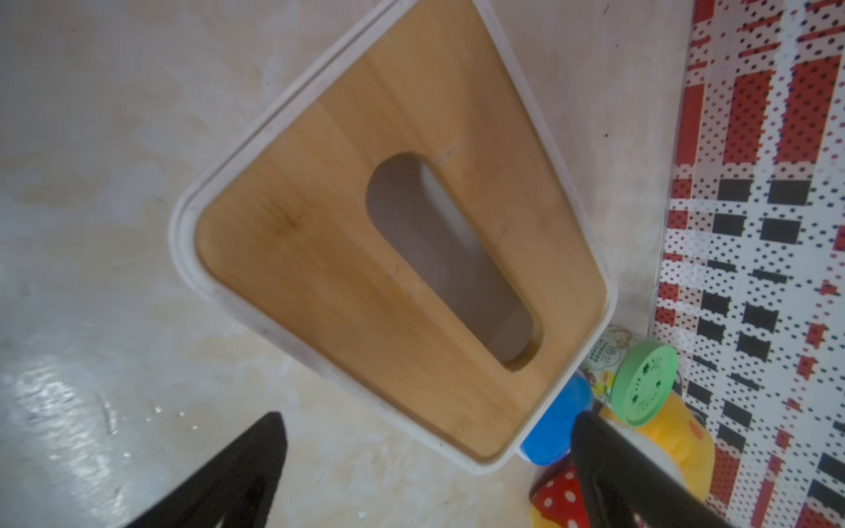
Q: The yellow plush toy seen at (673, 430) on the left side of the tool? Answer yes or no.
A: no
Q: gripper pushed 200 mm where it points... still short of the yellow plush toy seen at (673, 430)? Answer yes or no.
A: no
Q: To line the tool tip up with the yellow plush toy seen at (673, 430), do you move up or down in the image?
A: down
